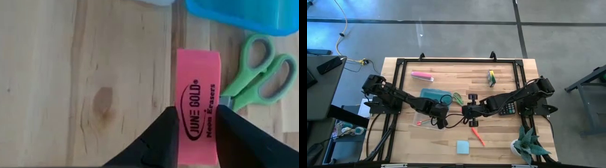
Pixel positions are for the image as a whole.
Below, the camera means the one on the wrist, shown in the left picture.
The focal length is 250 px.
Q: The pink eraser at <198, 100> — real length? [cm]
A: 4.7
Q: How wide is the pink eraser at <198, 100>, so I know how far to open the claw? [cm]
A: 1.7
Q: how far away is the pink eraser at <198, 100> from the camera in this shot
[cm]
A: 10.0
